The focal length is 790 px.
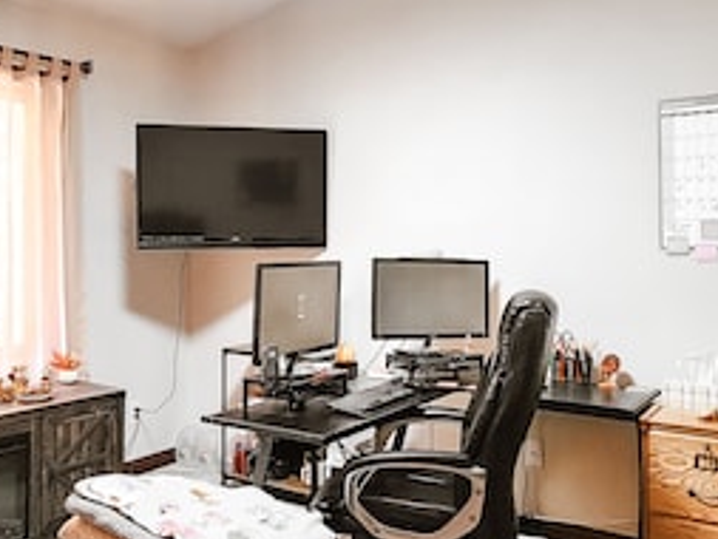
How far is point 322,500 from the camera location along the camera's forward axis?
8.26ft

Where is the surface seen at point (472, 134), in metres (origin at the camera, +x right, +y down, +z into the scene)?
(0.51, -0.63, 3.74)

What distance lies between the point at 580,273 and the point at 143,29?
2.59 meters

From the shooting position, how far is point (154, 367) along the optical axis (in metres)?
4.37

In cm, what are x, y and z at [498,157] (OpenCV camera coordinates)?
(62, -51, 369)

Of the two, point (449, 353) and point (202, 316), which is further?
point (202, 316)

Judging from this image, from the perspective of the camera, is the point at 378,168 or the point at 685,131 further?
the point at 378,168

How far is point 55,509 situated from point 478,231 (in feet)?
7.34

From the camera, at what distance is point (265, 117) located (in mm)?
4326

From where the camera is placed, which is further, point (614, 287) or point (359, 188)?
point (359, 188)

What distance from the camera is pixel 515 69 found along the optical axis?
11.9 ft

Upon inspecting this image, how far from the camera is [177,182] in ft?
12.6

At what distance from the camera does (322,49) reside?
4.14m

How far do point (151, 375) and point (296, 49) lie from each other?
6.43ft

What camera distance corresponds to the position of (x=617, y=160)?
3430mm

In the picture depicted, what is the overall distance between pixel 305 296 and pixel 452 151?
101 centimetres

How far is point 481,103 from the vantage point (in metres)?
3.72

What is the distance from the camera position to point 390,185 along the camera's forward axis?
397 centimetres

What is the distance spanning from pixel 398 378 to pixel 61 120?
6.60 ft

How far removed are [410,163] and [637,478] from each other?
5.58 ft

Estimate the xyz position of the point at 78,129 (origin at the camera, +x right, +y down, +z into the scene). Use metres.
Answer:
(-1.40, -0.70, 3.79)
